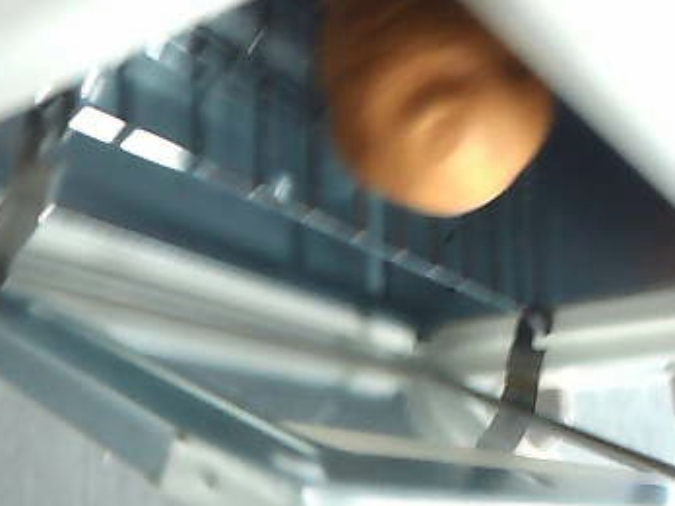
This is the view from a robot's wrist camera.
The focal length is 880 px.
<question>depth of the potato at pixel (427, 111)</question>
<answer>19.4 cm.</answer>
<question>depth of the surface at (388, 357)</question>
<answer>39.8 cm.</answer>
<question>depth of the surface at (406, 501)</question>
<answer>9.9 cm.</answer>
<question>depth of the surface at (278, 367)</question>
<answer>33.9 cm.</answer>
<question>depth of the surface at (385, 334)</question>
<answer>39.8 cm.</answer>
<question>depth of the surface at (536, 37)</question>
<answer>13.4 cm.</answer>
